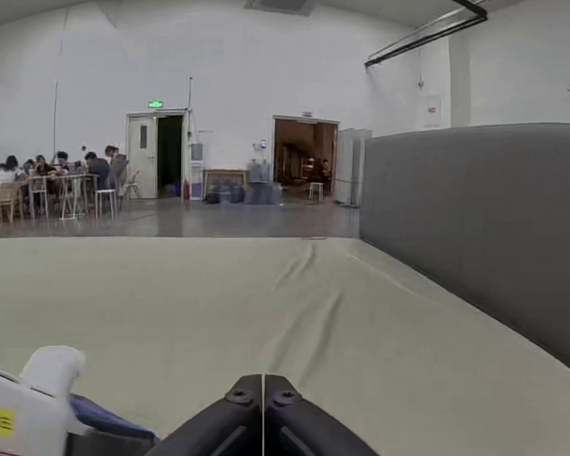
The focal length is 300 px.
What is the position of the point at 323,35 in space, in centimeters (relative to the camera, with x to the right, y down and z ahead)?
(107.2, -493.6, 679.0)

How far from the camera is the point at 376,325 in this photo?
25.57 inches

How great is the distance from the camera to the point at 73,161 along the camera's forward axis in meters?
5.994

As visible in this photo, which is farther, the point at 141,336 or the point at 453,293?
the point at 453,293

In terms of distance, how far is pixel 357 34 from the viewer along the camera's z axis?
6953mm

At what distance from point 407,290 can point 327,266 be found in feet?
1.008

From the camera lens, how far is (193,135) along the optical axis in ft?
21.764

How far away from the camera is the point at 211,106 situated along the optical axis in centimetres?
660.0

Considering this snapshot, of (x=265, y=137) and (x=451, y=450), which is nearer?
(x=451, y=450)

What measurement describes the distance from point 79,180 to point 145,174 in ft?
6.307

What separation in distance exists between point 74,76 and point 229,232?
594.0cm

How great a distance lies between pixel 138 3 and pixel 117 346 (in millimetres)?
8297

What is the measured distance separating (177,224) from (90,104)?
447.0cm

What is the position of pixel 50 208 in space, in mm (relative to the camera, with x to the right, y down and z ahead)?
(-4586, -445, 4753)

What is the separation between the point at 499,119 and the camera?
5.854 metres

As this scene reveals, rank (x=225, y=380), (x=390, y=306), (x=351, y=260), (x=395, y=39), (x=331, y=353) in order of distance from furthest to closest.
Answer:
(x=395, y=39) → (x=351, y=260) → (x=390, y=306) → (x=331, y=353) → (x=225, y=380)

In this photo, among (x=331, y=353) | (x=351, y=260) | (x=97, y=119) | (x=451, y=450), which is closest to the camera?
(x=451, y=450)

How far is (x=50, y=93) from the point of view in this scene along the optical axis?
5472 millimetres

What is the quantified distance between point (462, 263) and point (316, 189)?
24.840ft

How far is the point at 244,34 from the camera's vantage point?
6367mm

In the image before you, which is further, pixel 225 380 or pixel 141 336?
pixel 141 336

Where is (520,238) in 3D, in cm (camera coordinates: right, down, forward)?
(57.5, 1.7, 59.8)

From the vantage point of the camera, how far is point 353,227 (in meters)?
4.829
